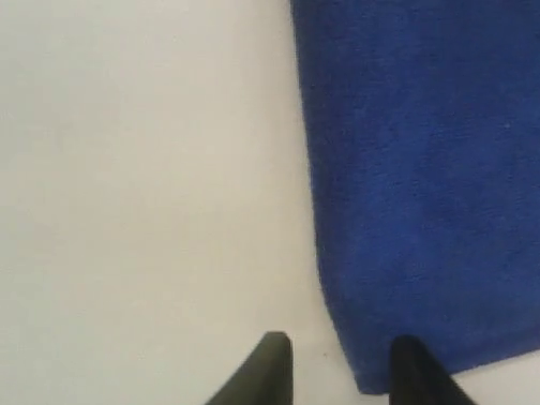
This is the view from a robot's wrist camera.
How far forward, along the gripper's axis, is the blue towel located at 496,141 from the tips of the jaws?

0.039 m.

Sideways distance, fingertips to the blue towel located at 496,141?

Right by 0.042 m.

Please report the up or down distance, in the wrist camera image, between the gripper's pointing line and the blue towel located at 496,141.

Up by 0.046 m.

